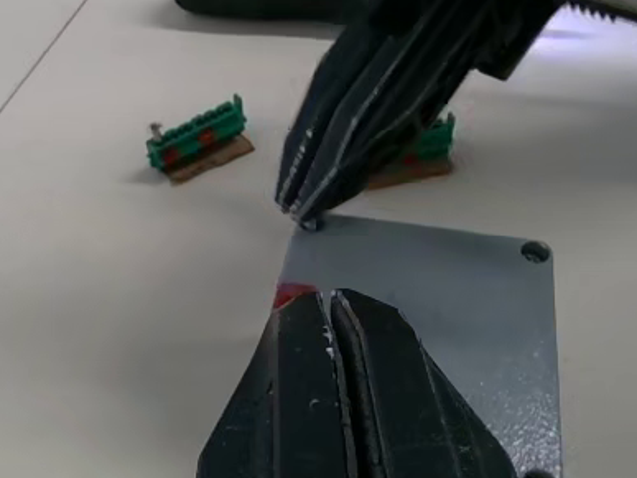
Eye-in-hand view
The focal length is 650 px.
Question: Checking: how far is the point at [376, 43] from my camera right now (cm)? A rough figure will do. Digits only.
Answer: 17

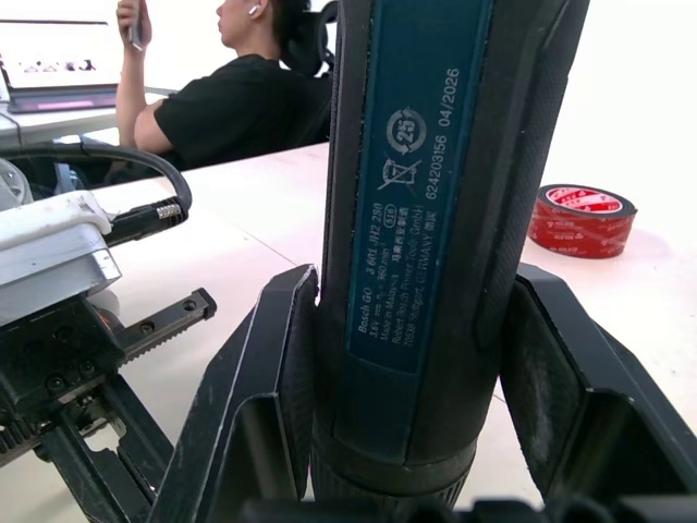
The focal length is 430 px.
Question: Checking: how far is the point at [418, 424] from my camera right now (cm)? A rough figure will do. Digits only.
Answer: 8

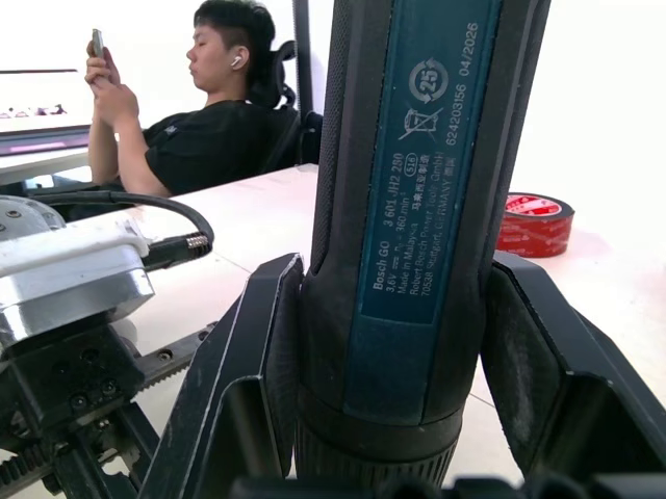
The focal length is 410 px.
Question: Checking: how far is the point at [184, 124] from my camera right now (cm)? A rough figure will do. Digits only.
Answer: 98

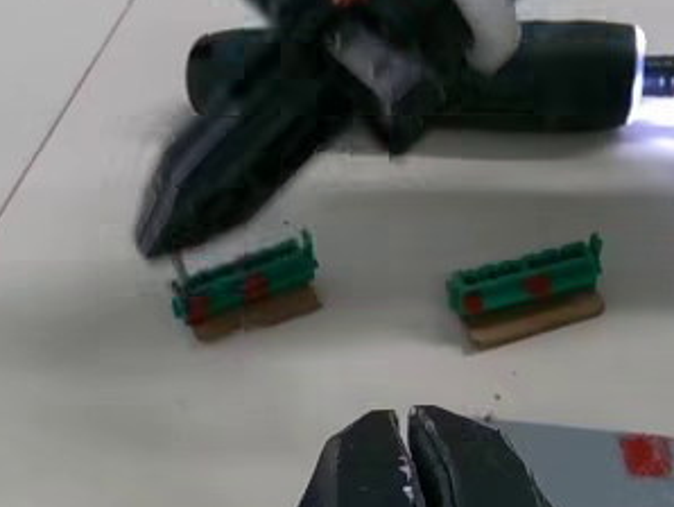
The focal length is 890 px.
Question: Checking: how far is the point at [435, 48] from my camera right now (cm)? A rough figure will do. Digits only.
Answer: 23

